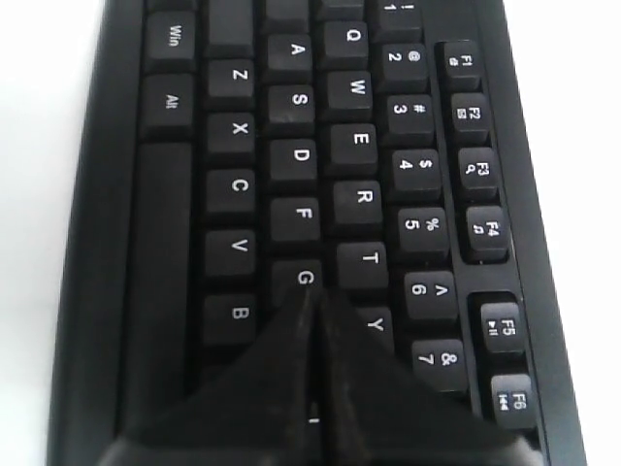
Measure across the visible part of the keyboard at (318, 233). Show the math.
True size ≈ 14.3 cm
Edge pixels: (70, 233), (542, 233)
Size in pixels = 542 − 70 = 472 px
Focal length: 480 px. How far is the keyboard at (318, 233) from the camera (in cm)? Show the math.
Depth = focal length × true size / size in pixels = 480 × 14.3 / 472 = 14.5 cm
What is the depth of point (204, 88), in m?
0.154
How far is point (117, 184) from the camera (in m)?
0.146
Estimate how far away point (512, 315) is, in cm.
13.5
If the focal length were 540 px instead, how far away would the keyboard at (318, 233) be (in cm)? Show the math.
Depth = focal length × true size / size in pixels = 540 × 14.3 / 472 = 16.4 cm
